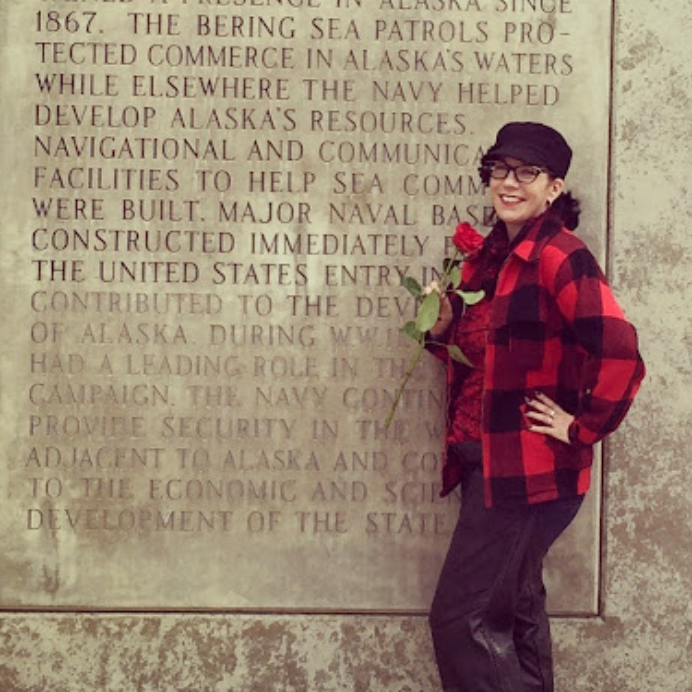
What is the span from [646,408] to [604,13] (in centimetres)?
121

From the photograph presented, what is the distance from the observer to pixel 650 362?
14.1 ft

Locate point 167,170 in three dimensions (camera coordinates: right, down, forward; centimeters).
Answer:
(-54, -53, 420)

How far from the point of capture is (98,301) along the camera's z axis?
4.21 metres

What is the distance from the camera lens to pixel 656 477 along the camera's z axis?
4.31 metres

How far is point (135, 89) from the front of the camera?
4.17m

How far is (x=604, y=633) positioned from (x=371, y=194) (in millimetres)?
1513

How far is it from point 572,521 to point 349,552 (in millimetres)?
681

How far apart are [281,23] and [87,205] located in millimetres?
806

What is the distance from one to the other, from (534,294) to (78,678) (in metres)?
1.81

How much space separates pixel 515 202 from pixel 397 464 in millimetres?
951

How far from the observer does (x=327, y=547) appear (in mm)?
4310

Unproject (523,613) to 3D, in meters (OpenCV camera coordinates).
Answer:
(0.50, 0.75, 3.99)

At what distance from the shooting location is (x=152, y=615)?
14.0 ft

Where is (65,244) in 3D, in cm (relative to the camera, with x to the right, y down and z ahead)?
(-85, -31, 419)

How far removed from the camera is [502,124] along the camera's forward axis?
4.23m

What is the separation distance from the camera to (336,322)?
4.26 m

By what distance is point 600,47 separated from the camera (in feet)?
13.8
